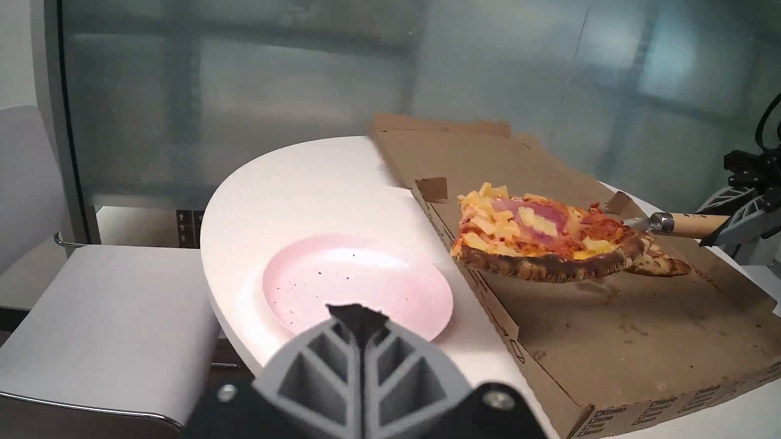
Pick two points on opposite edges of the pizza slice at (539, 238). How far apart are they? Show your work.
True size ≈ 14.5 cm
Edges: (460, 222), (638, 258)
Apparent size = sqrt((638 - 460)^2 + (258 - 222)^2) = 182 px
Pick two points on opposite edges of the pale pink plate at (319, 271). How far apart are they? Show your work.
True size ≈ 19.2 cm
Edges: (262, 282), (450, 289)
Apparent size = sqrt((450 - 262)^2 + (289 - 282)^2) = 188 px
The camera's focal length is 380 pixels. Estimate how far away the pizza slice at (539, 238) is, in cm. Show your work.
Distance from the camera = focal length * true size / apparent size = 380 * 14.5 / 182 = 30.3 cm
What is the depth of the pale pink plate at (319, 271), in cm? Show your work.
Distance from the camera = focal length * true size / apparent size = 380 * 19.2 / 188 = 38.8 cm
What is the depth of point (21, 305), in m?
1.072
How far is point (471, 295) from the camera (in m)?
0.408
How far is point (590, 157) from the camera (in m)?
1.175
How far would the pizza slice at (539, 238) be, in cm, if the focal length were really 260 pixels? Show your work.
Distance from the camera = focal length * true size / apparent size = 260 * 14.5 / 182 = 20.7 cm
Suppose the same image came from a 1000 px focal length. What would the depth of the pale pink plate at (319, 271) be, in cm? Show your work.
Distance from the camera = focal length * true size / apparent size = 1000 * 19.2 / 188 = 102.1 cm
